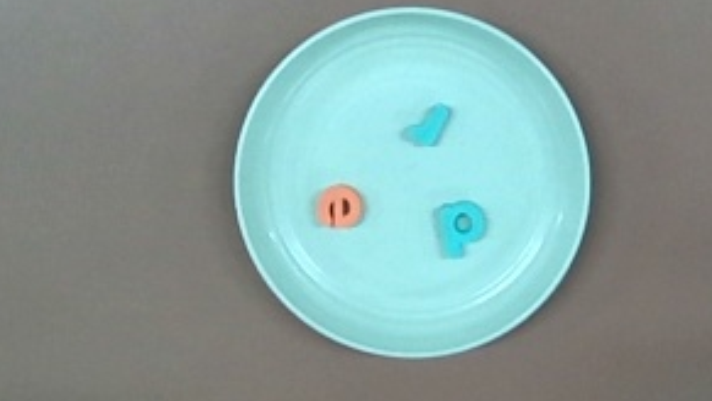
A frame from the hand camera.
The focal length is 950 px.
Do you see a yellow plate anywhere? No
